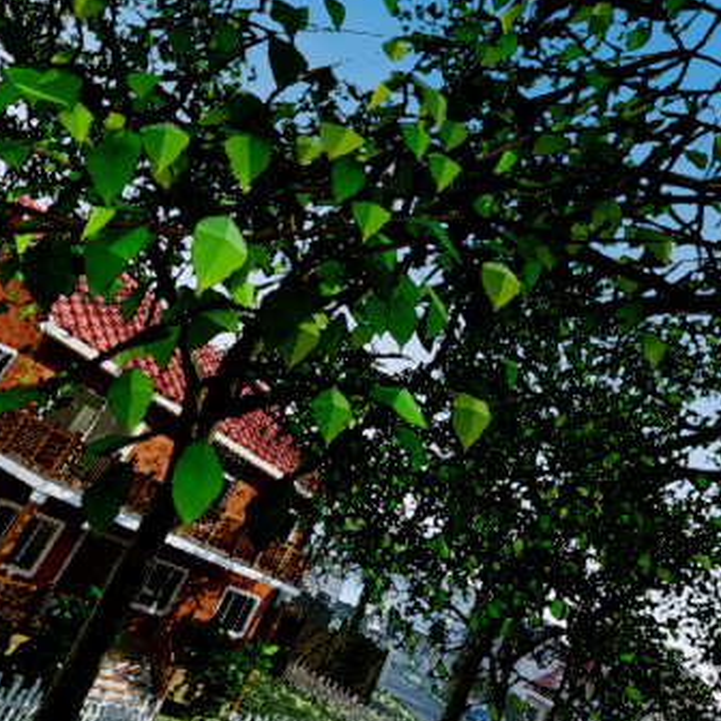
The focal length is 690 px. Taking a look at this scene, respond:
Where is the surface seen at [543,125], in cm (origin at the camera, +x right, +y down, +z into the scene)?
(222, -286, 783)

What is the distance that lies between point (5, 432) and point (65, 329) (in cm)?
260

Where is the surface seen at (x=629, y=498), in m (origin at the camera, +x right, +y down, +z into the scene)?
(1.87, 0.92, 4.76)

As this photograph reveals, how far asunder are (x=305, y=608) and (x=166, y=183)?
198 ft

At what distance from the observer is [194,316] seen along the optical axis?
1.25 metres

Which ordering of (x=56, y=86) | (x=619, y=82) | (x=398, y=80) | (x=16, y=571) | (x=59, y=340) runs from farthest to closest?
(x=16, y=571) → (x=59, y=340) → (x=619, y=82) → (x=398, y=80) → (x=56, y=86)

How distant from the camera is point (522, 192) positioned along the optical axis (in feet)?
6.18

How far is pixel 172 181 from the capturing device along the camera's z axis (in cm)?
141

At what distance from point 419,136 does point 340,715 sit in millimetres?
30909

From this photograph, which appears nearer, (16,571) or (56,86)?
(56,86)

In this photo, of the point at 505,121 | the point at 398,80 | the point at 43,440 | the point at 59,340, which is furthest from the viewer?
the point at 59,340

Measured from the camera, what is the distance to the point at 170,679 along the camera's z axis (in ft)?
61.5

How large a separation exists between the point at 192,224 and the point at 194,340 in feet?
0.74

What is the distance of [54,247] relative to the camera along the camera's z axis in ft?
4.42

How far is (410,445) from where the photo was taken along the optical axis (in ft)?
4.60

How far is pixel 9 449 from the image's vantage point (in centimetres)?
1585

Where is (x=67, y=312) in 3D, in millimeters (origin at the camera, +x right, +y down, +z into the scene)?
(-7023, -1328, 17258)

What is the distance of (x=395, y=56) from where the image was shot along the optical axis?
187cm

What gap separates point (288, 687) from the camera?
29716 mm

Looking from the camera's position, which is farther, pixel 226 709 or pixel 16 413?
pixel 226 709

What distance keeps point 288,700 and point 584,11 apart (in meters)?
28.3

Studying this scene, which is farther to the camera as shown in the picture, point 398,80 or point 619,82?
point 619,82

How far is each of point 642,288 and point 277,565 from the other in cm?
2026
